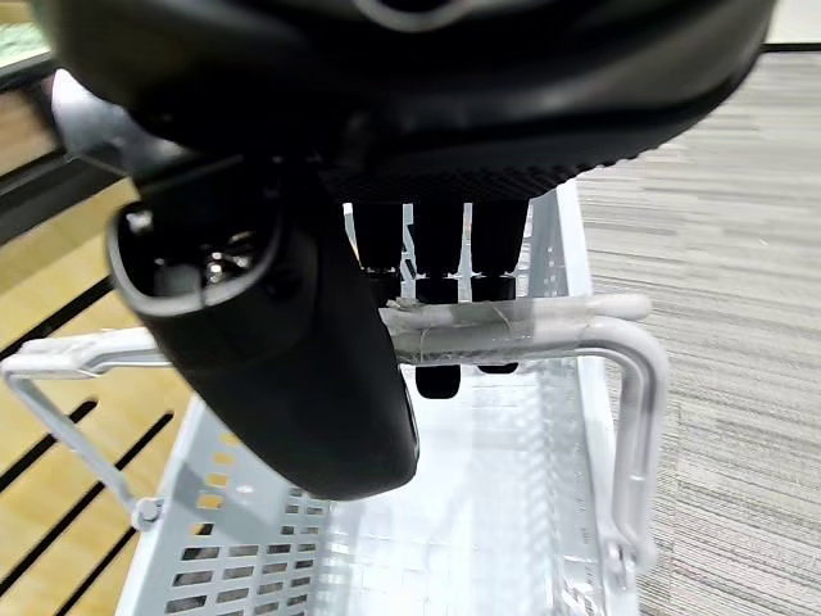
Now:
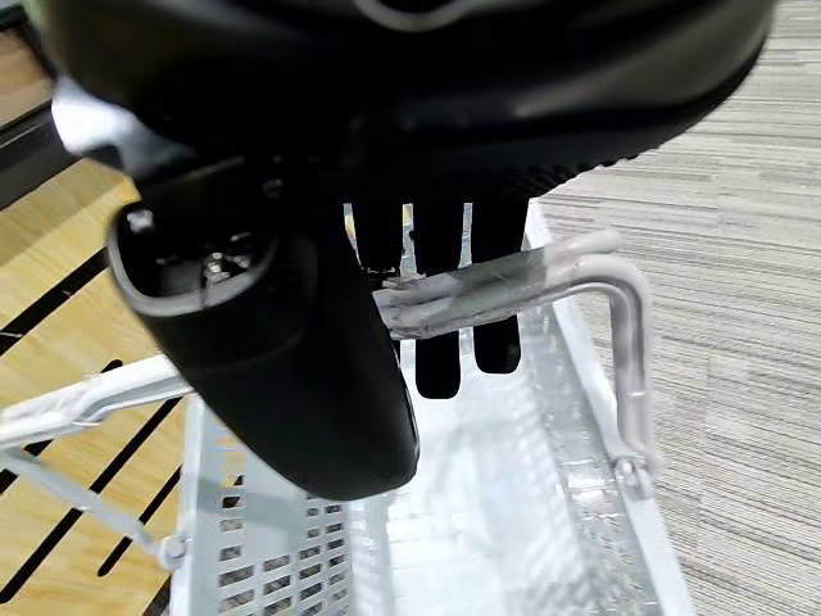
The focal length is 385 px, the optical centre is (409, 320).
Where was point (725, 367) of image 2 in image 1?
[695, 415]
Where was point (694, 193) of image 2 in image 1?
[662, 246]
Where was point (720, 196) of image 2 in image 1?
[686, 250]
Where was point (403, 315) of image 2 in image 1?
moved
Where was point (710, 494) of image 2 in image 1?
[682, 544]
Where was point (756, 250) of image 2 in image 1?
[720, 302]
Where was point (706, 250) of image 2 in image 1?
[674, 301]
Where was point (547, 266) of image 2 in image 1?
moved
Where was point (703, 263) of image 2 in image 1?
[672, 313]
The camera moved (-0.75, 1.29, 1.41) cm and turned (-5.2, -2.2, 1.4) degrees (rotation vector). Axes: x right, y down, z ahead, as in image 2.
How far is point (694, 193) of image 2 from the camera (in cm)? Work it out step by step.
Match in image 1: (662, 246)
Lens distortion: small
Corrected for the turn = (662, 246) rotated by (5.2, 2.2, -1.4) degrees = (688, 200)
Parallax in y = 200 − 193 = 7 px, too small to triangulate
Estimated depth ≈ 96.7 cm
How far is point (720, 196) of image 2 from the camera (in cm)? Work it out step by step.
Match in image 1: (686, 250)
Lens distortion: small
Corrected for the turn = (686, 250) rotated by (5.2, 2.2, -1.4) degrees = (713, 203)
Parallax in x = 713 − 720 = -7 px, too small to triangulate
Estimated depth ≈ 93.7 cm
